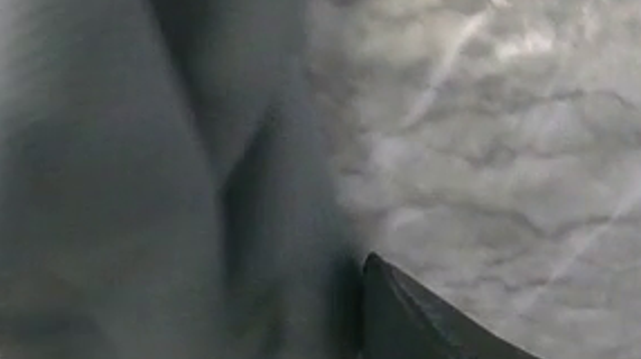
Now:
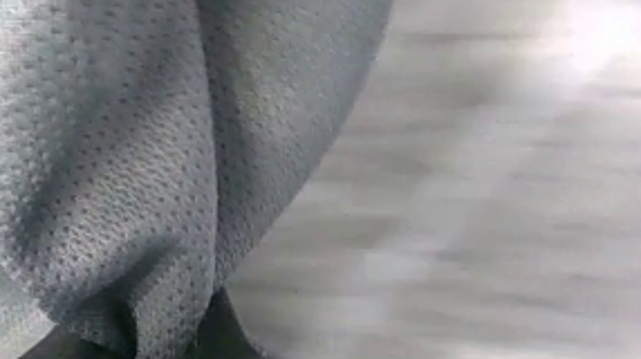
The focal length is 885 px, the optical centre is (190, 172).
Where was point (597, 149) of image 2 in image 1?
out of view
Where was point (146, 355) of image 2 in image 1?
on the gripper
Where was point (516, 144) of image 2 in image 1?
out of view
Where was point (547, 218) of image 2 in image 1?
out of view
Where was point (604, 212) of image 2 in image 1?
out of view
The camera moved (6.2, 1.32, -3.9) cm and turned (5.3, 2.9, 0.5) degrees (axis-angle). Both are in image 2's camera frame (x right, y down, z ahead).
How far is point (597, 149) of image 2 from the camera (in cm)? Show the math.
In image 1: out of view, so can't triangulate
Estimated depth ≈ 15.2 cm
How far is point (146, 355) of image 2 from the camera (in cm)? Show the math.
In image 1: it moves with the camera, so can't triangulate
Estimated depth ≈ 10.7 cm
